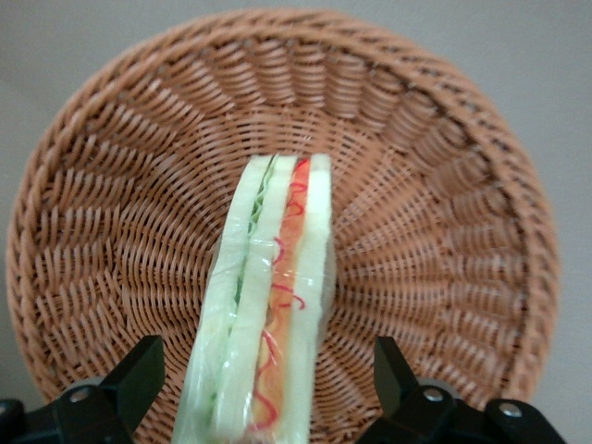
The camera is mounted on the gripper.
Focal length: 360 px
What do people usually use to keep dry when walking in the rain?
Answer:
An umbrella or raincoat
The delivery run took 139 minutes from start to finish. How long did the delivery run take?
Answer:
The delivery run took 139 minutes.
the depth at the point at [268, 315]? Answer in a sentence.
Answer:
The z-distance from the camera to the point at [268, 315] is 141 mm.
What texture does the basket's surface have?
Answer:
It has a woven, wicker-like texture.
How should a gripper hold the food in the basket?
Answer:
Gently, without squashing it
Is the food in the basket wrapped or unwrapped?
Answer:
It is wrapped in clear plastic.
